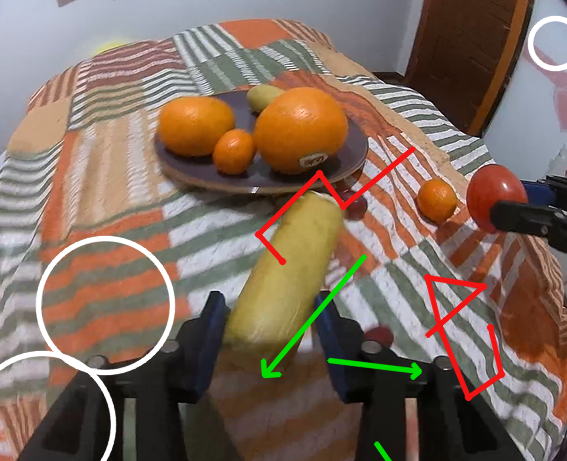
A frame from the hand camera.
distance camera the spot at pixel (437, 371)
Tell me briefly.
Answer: Looks like 6.3 centimetres.
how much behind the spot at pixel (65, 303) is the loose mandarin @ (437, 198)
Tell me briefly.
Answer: 6.2 centimetres farther.
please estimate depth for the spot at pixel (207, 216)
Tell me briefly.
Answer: 16.9 centimetres from the camera.
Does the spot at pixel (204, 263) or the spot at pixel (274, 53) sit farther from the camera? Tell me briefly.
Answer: the spot at pixel (274, 53)
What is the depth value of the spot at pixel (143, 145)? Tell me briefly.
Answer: Estimated at 21.8 centimetres.
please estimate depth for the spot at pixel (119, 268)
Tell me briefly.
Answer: Looks like 13.8 centimetres.
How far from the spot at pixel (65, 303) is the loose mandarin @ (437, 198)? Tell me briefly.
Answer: Around 28.8 centimetres.
